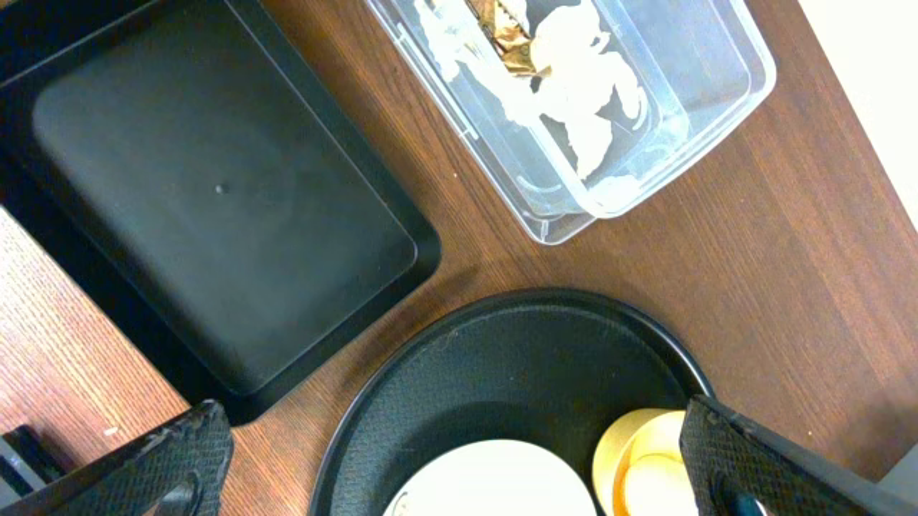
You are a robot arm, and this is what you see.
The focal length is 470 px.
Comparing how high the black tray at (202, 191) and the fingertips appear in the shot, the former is higher.
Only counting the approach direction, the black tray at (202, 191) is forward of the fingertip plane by 23.1 centimetres.
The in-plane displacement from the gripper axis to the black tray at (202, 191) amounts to 17.4 centimetres left and 2.5 centimetres down.
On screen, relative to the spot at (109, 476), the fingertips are higher.
